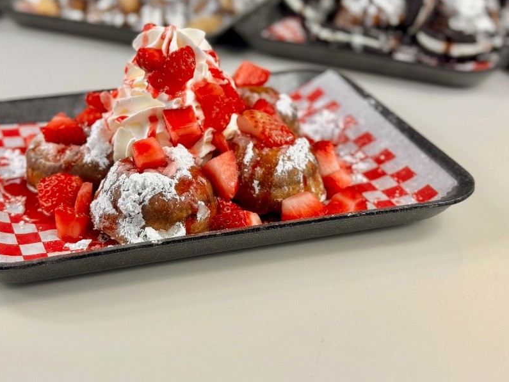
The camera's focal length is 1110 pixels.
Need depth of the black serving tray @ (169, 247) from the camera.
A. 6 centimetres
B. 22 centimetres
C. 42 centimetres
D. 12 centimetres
C. 42 centimetres
